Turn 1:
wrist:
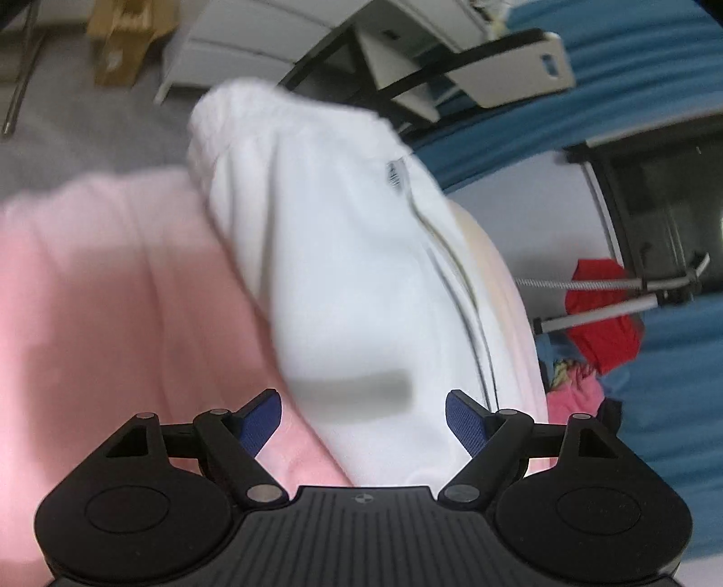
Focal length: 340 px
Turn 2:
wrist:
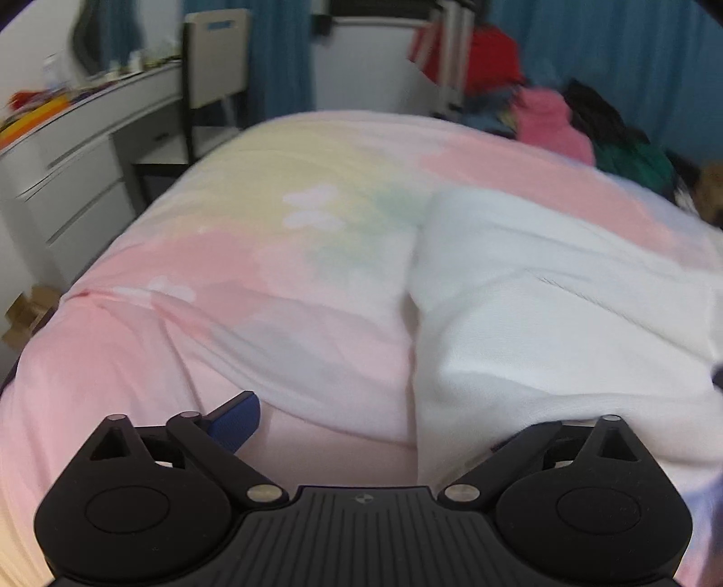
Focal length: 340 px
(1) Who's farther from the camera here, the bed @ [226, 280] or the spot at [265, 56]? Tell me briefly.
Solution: Probably the spot at [265, 56].
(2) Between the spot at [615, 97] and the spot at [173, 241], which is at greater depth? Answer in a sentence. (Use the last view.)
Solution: The spot at [615, 97] is further away.
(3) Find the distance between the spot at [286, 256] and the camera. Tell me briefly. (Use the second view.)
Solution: Maybe 27.7 centimetres.
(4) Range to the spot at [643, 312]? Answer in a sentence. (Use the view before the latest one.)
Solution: It's 105.9 centimetres away.
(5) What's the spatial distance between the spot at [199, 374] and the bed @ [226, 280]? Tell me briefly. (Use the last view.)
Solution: About 8.1 centimetres.
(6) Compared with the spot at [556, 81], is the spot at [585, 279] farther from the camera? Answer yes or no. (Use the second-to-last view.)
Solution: yes
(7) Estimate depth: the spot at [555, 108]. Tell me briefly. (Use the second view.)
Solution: Roughly 96.6 centimetres from the viewpoint.
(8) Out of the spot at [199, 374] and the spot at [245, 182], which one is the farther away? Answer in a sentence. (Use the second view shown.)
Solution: The spot at [245, 182] sits farther back.
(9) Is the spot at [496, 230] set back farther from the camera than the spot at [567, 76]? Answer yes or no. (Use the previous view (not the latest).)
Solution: yes
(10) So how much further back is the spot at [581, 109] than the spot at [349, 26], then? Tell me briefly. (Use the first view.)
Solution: 14.9 centimetres.
